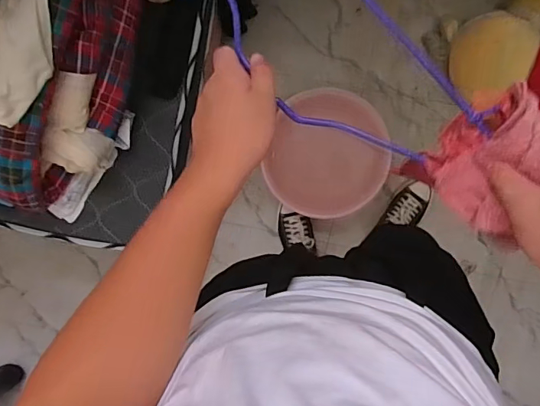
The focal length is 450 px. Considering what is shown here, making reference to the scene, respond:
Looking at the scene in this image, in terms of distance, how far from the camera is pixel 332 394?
0.286 meters

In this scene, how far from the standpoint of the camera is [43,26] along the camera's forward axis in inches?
28.96

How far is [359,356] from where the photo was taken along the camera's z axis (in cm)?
31.5

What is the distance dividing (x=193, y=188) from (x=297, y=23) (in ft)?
3.609

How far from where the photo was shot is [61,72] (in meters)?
0.814

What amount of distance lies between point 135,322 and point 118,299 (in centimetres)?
2.3

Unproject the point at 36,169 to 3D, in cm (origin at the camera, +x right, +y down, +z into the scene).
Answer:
(-47.1, -6.7, 89.6)

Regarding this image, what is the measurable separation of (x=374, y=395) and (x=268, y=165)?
3.561 feet

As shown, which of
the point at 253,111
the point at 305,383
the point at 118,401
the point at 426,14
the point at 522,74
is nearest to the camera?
the point at 305,383

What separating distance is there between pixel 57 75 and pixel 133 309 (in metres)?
0.620

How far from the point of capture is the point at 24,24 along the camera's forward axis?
725 mm

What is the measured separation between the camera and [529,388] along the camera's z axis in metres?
1.327

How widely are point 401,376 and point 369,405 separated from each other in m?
0.035

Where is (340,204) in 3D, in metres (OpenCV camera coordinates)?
(0.213, 0.003, 1.363)

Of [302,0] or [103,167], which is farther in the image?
[302,0]

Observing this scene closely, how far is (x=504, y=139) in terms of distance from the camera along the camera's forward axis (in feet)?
1.220

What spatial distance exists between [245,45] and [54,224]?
29.55 inches

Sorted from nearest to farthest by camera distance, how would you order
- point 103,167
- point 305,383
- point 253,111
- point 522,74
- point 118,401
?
point 305,383
point 118,401
point 253,111
point 103,167
point 522,74

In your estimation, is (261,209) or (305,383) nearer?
(305,383)

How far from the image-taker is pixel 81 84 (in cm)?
84.7

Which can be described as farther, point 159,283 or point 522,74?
point 522,74

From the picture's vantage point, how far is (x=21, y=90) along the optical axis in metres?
0.753

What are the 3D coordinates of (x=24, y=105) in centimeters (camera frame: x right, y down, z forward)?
(-42.4, -16.9, 76.8)
